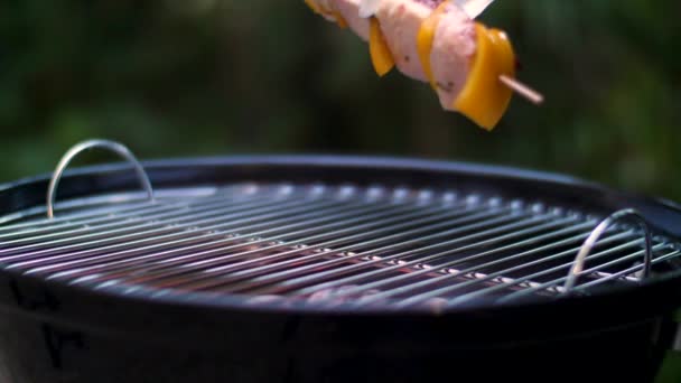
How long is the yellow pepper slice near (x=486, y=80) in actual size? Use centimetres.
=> 5.0 centimeters.
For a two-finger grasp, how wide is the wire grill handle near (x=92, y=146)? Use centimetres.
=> 5.8 centimeters.
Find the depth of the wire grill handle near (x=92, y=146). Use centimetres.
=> 80.8 centimeters.
